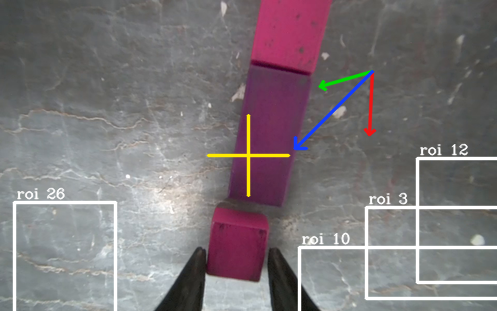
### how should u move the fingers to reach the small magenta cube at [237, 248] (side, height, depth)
I can touch the small magenta cube at [237, 248] with my fingertips by moving 0.2 cm left, 1.0 cm up and 0.3 cm back.

